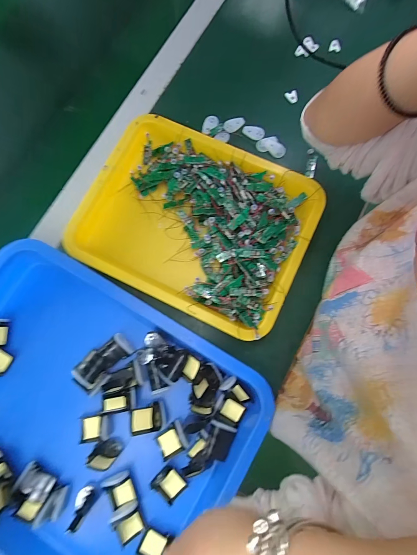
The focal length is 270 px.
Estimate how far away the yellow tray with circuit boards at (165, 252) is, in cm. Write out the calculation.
Endpoints: (98, 173), (298, 270)
Real span ≈ 33.5 cm
Span in pixels = √((298 - 98)² + (270 - 173)²) = 222 px
Depth = focal length · real span / span in pixels = 270 · 33.5 / 222 = 40.7 cm
